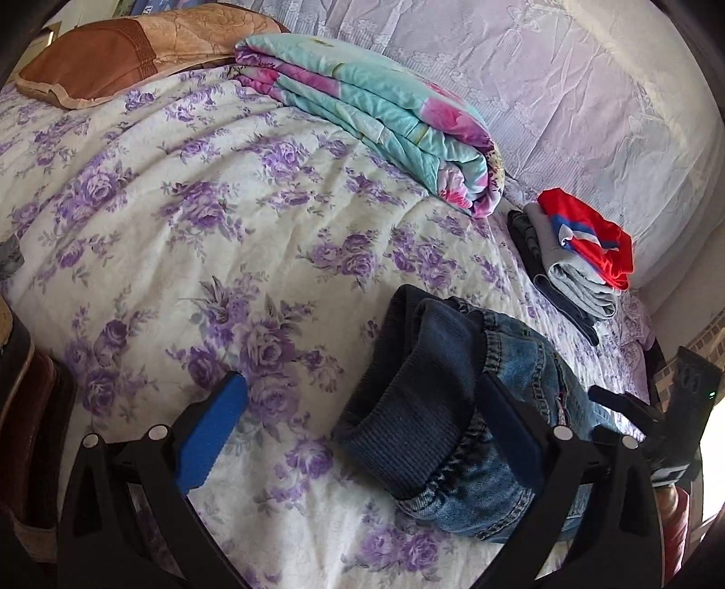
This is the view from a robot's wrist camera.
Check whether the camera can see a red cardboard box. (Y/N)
N
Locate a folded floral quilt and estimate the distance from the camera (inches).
(x=375, y=118), 12.1 inches
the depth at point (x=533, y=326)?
approximately 11.6 inches
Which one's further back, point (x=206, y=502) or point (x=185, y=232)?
point (x=185, y=232)
